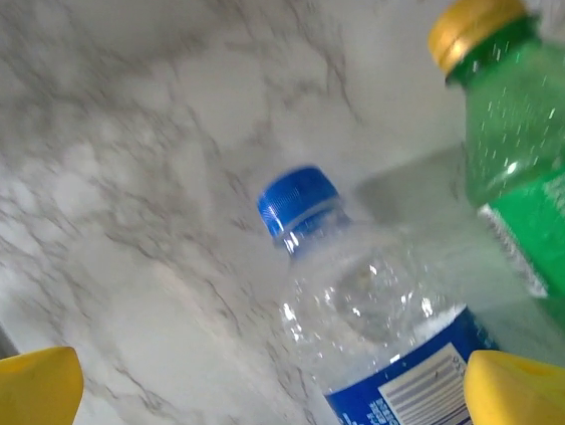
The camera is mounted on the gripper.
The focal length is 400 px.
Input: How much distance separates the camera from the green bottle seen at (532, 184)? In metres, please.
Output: Roughly 0.107 metres from the viewpoint.
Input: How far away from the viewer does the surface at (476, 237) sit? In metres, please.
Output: Approximately 0.157 metres.
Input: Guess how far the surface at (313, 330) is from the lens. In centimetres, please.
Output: It's 16.8 centimetres away.
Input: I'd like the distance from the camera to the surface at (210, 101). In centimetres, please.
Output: It's roughly 19.4 centimetres from the lens.
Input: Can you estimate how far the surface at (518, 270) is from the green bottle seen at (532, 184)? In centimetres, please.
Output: Best guess: 3.0 centimetres.
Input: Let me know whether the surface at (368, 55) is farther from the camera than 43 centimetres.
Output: no
